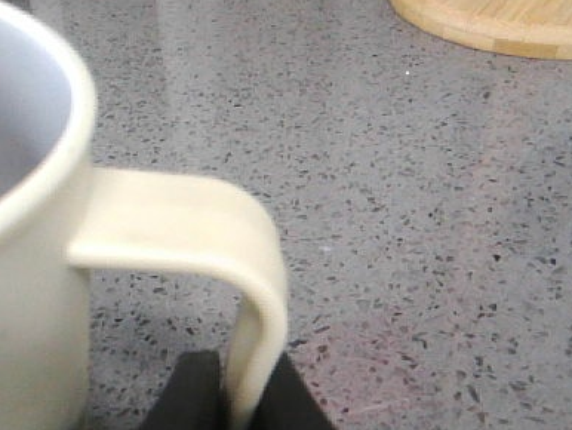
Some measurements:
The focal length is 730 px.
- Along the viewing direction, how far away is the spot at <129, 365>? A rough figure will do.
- 18 centimeters
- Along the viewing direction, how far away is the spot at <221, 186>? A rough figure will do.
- 10 centimeters
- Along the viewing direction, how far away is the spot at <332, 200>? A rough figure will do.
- 23 centimeters
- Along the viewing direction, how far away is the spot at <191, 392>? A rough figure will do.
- 10 centimeters
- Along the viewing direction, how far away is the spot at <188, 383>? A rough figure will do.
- 10 centimeters
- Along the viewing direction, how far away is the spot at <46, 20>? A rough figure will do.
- 34 centimeters
